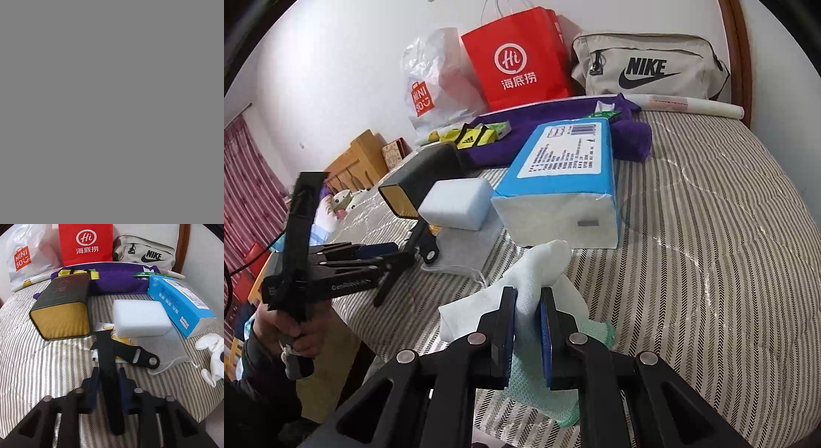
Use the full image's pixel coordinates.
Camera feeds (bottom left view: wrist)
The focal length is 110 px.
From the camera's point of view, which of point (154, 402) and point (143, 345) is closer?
point (154, 402)

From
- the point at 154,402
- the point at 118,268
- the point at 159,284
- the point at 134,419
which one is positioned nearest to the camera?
the point at 154,402

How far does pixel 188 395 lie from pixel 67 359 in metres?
0.180

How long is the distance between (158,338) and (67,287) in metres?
0.158

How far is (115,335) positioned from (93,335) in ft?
0.108

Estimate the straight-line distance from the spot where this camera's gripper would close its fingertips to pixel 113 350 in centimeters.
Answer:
2.7

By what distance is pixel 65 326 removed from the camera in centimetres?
13.2

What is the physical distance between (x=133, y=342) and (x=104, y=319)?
0.066 m

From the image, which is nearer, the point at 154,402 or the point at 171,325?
the point at 154,402

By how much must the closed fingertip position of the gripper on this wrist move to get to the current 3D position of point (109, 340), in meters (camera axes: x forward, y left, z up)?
(0.019, -0.001, 0.038)

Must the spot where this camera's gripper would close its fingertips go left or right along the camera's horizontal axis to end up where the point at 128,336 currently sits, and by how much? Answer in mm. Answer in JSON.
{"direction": "right", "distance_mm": 27}

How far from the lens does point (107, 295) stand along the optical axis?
0.772 feet

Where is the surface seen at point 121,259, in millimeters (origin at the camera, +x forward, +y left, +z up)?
(414, -49, 369)

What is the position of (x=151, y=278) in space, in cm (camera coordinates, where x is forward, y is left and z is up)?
(20.8, -9.3, 13.5)

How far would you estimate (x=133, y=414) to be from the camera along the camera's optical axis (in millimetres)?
92

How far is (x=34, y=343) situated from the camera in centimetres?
14.2

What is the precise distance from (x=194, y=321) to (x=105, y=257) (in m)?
0.448

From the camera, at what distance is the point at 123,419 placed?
85 mm

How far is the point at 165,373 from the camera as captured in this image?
4.90 inches

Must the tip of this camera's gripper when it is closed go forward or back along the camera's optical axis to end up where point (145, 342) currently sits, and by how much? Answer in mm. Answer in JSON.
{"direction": "forward", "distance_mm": 26}

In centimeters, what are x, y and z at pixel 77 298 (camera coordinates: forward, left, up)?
(11.1, 3.8, 4.3)

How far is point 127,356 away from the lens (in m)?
0.133

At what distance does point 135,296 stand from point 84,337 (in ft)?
0.531

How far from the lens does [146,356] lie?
13.2 cm

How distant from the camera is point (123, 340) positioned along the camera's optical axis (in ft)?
0.485

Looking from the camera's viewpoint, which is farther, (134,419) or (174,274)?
(174,274)

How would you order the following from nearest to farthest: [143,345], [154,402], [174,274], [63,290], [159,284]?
[154,402] < [63,290] < [143,345] < [159,284] < [174,274]
